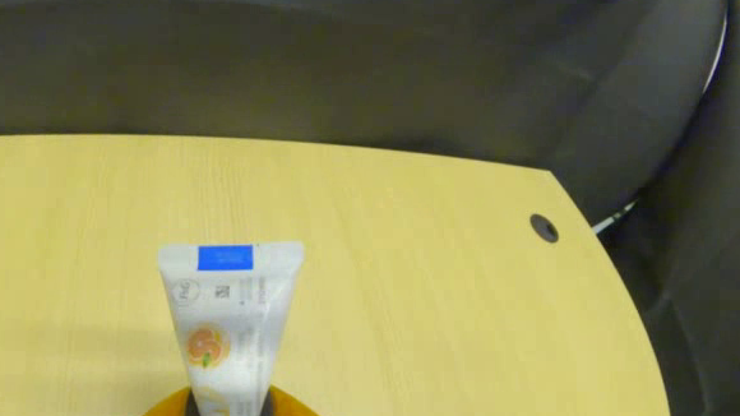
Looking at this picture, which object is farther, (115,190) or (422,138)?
(422,138)

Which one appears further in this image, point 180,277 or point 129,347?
point 129,347

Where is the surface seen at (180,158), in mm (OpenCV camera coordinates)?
(-216, -68, 433)

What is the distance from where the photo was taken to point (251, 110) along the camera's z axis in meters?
0.49

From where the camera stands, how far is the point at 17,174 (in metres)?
0.32

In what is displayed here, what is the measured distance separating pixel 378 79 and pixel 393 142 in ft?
0.38

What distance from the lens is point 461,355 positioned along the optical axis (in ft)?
1.23

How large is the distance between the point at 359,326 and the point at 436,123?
0.38m

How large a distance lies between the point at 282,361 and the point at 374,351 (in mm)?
85

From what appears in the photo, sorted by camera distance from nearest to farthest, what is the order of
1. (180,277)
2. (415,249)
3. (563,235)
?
(180,277) → (415,249) → (563,235)

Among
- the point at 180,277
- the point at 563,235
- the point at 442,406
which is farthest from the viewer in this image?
the point at 563,235

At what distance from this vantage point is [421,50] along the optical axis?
1.666 feet

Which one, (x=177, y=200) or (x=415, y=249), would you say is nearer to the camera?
(x=177, y=200)

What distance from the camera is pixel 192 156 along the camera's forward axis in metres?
0.44

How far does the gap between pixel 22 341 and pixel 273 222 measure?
27.5cm

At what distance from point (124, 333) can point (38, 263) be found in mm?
115

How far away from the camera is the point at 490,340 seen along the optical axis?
0.40 meters

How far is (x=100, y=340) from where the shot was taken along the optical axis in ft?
0.82

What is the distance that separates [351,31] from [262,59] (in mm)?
119

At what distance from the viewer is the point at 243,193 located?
428 millimetres

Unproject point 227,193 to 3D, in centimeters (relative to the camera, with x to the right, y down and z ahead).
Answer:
(-15.2, -1.9, 41.9)

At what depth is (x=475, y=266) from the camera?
0.48m

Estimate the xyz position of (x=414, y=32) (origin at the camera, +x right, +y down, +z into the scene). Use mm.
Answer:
(74, -253, 488)
